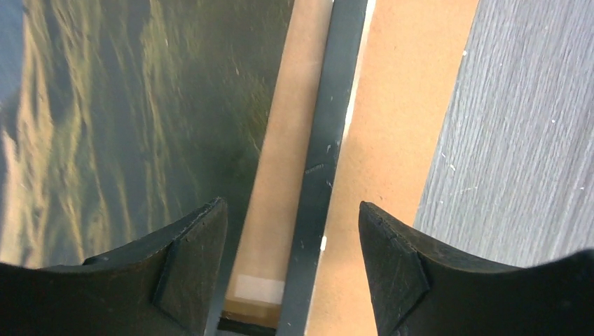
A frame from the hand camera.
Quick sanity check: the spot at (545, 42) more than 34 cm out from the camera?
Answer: no
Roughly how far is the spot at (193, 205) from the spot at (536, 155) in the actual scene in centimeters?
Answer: 24.8 cm
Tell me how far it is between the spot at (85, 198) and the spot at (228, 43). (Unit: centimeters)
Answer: 15.9 cm
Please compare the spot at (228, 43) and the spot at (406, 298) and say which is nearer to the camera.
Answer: the spot at (406, 298)
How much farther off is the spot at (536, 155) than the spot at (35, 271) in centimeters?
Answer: 16.6 cm
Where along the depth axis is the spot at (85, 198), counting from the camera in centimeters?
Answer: 22.9 cm
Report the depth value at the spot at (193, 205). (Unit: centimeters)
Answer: 22.5 cm
